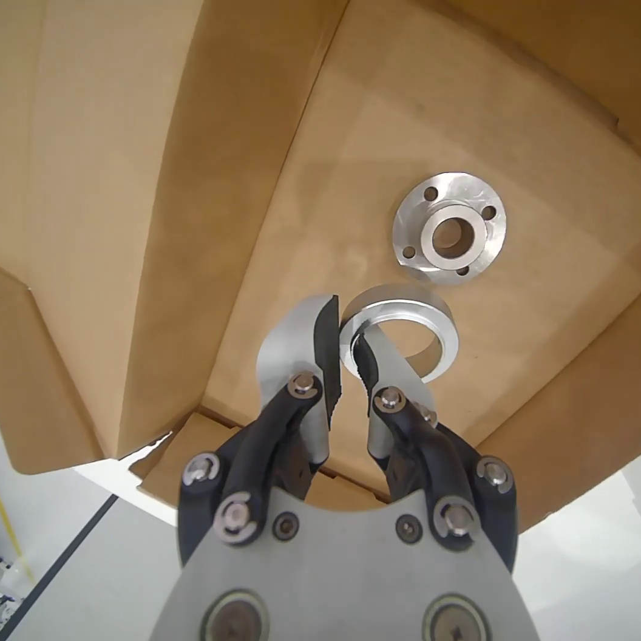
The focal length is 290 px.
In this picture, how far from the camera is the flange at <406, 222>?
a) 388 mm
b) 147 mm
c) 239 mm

b

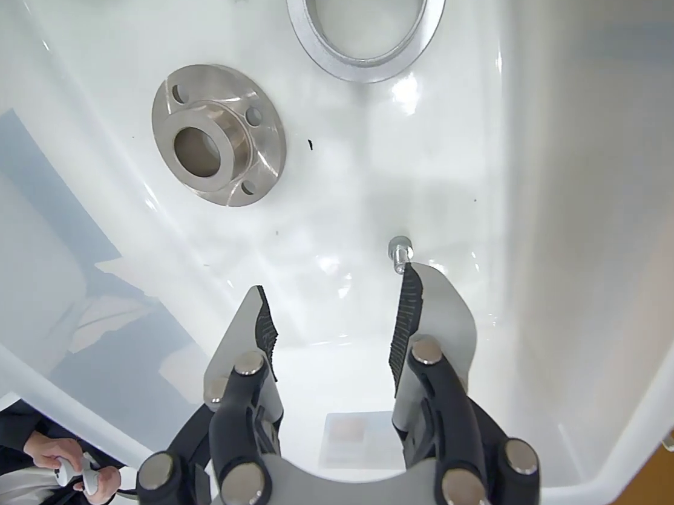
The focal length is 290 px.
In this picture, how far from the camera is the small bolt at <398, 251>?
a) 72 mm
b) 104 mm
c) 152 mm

c

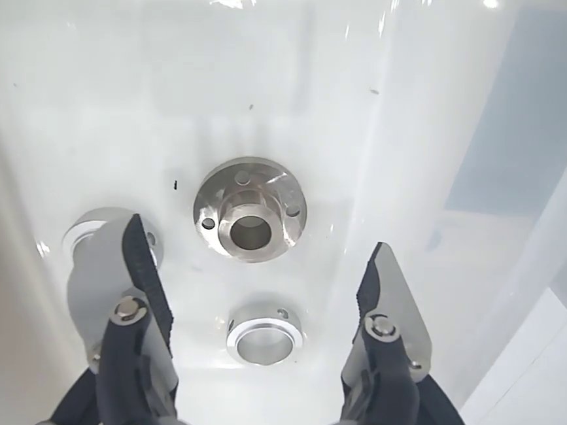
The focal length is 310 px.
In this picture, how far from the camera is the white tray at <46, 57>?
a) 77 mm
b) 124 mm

b

